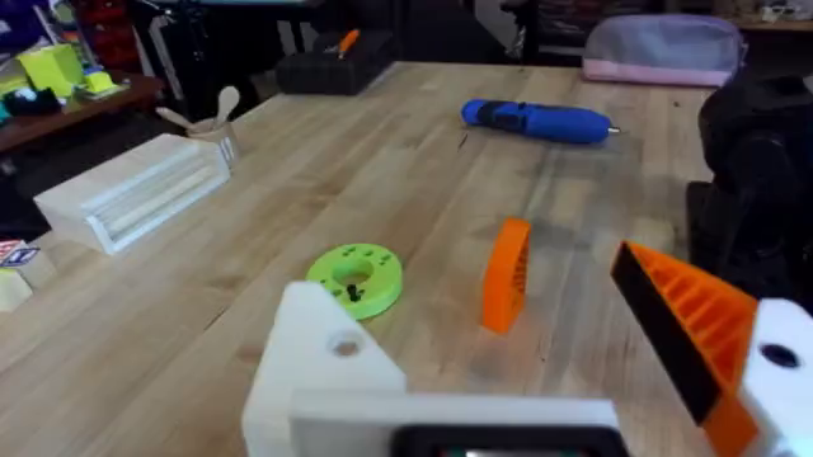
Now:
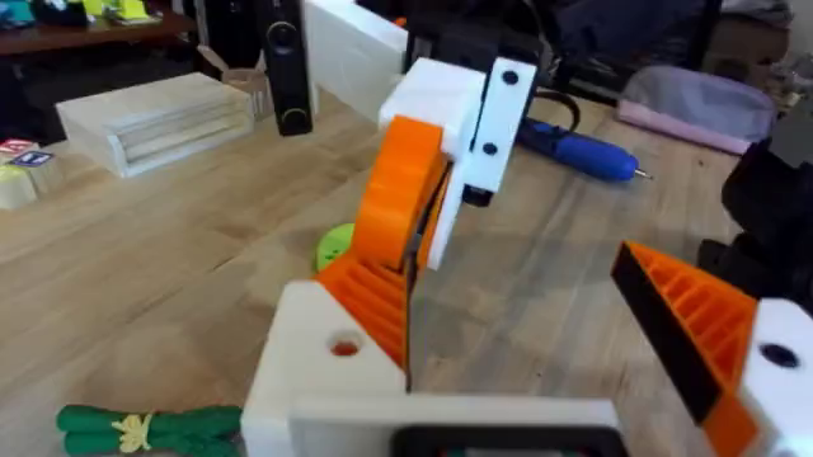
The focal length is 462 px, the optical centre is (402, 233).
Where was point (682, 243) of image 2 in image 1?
[667, 189]
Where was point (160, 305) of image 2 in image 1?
[164, 372]
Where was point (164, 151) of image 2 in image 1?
[145, 219]
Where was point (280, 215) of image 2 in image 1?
[266, 255]
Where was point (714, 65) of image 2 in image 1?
[677, 0]
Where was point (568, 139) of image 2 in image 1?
[536, 113]
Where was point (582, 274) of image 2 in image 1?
[572, 245]
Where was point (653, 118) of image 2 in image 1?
[620, 70]
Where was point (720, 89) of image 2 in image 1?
[680, 26]
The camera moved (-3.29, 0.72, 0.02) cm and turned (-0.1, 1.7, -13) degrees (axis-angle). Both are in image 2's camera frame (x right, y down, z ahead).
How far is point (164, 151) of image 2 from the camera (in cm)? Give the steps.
Match in image 1: (145, 219)
Lens distortion: small
With the camera's turn undone = (145, 219) rotated by (0.1, -1.7, 13) degrees = (137, 158)
Parallax in x = 137 - 164 = -27 px
Pixels from centre = 137 - 402 = -265 px
Depth = (focal length * move right - pixels from centre * move ahead) / parallax = (462 * (-3.29) - (-265) * 0.02) / (-27) = (-1519.98 - (-5.3)) / (-27) = -1514.68 / (-27) = 56.1 cm
